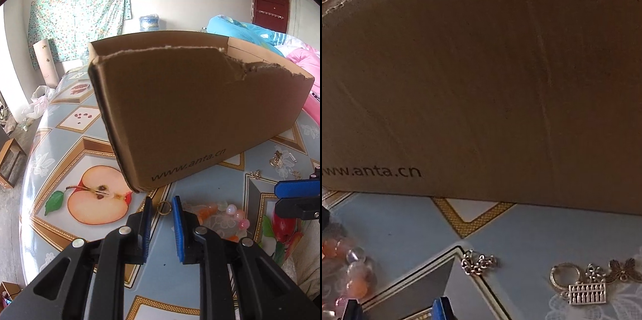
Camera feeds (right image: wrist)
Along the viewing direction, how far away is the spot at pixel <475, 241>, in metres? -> roughly 0.144 meters
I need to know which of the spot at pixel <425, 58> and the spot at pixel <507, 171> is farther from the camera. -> the spot at pixel <507, 171>
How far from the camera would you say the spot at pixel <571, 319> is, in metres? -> roughly 0.111 meters
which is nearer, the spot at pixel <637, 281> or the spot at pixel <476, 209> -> the spot at pixel <637, 281>
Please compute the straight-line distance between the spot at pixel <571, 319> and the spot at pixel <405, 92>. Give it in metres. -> roughly 0.099 meters
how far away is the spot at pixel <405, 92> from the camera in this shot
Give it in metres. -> roughly 0.118 meters
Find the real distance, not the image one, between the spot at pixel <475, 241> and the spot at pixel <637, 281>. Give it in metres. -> roughly 0.070 meters
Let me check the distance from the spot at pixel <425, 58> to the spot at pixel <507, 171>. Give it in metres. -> roughly 0.056 meters
